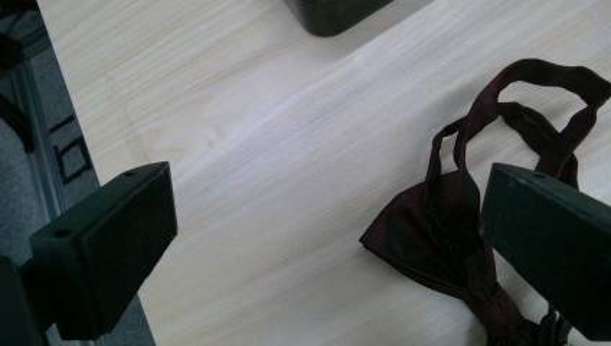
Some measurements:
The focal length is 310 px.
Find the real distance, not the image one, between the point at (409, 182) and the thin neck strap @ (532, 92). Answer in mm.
approximately 75 mm

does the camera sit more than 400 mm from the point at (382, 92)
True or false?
false

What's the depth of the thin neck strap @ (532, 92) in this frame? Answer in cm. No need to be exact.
approximately 15 cm

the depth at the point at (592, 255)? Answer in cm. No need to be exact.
approximately 6 cm

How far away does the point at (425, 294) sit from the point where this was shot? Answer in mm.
approximately 147 mm

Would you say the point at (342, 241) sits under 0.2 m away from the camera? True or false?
true

